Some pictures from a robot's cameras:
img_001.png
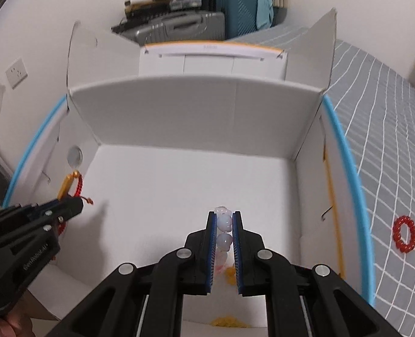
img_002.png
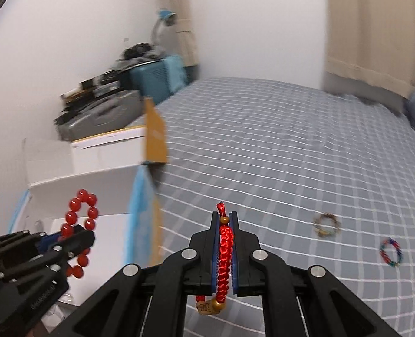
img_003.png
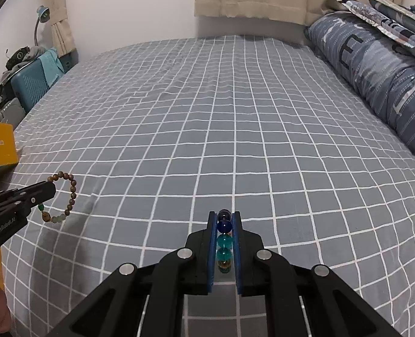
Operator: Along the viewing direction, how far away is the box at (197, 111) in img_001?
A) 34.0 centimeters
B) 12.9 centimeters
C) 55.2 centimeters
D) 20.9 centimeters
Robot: D
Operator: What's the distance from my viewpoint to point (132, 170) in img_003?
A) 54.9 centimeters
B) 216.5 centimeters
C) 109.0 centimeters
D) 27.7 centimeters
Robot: D
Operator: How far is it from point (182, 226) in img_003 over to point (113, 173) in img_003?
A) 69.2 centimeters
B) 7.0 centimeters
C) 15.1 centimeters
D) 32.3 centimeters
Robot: C
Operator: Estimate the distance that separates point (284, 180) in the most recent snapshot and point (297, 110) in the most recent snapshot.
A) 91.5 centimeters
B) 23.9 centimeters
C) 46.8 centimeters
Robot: B
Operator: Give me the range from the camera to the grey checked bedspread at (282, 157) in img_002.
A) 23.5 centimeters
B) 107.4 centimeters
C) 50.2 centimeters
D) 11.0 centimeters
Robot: C
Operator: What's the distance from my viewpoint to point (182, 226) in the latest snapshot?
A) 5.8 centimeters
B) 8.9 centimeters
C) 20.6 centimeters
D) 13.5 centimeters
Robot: C
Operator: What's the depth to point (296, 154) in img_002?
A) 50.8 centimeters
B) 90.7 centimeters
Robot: A
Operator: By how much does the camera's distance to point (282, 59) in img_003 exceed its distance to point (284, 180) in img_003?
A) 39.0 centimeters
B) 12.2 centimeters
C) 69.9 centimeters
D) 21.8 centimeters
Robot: A
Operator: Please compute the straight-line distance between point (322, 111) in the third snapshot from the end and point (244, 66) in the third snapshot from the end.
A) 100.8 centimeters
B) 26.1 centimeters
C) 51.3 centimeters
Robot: B
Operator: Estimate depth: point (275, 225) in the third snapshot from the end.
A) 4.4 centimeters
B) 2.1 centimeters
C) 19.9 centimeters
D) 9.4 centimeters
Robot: C
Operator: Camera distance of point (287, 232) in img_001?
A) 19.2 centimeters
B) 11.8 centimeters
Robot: A
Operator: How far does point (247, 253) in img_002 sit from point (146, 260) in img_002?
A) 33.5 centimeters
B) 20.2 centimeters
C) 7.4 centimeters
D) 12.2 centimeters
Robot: B
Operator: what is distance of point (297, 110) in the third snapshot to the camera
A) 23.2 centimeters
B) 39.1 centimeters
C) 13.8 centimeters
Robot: B
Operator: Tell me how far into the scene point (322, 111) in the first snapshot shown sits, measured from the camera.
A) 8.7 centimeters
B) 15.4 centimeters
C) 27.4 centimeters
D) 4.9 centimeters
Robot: B
